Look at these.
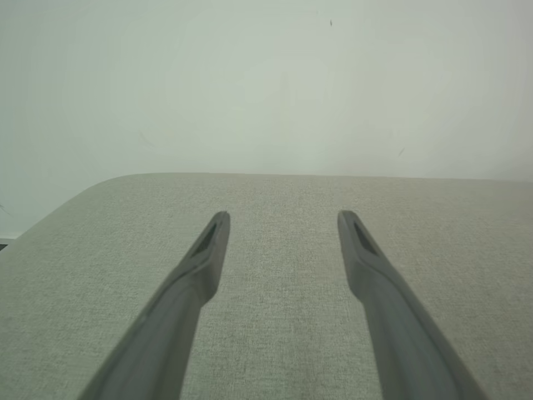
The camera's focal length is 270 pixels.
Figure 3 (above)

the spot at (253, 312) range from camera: 8.6 inches.
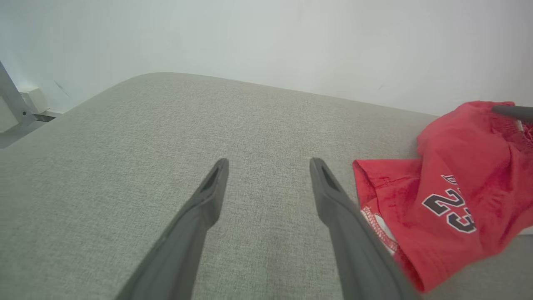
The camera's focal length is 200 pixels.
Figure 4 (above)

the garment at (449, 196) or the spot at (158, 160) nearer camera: The garment at (449, 196).
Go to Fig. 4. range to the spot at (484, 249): 6.6 inches.
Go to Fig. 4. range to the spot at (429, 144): 8.9 inches.
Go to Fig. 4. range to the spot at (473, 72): 20.9 inches.
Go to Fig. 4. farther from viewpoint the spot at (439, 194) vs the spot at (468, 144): The spot at (468, 144).
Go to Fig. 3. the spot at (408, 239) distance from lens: 11.4 inches.
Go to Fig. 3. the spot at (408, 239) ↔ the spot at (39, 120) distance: 30.9 inches.
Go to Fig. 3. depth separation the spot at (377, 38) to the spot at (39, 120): 4.0 inches.
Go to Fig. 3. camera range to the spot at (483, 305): 8.4 inches.
